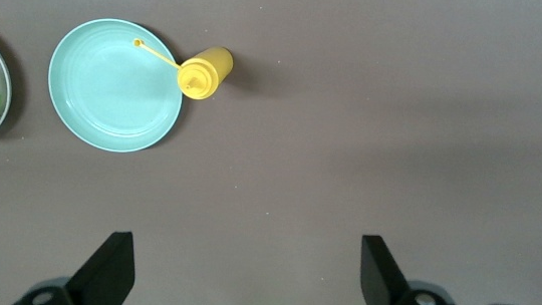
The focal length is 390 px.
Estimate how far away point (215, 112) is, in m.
0.59
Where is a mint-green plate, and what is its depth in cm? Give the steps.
Location: (113, 84)
Edge pixels: (99, 19), (129, 152)
Span in pixels = sqrt((129 - 99)**2 + (152 - 19)**2) = 136 px
Actual span ~ 20.1 cm
Depth = focal length * actual span / span in pixels = 390 * 20.1 / 136 = 57.6 cm
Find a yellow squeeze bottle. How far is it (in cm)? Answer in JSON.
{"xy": [205, 72], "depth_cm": 42.8}
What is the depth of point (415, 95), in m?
0.57
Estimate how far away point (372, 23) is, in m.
0.55
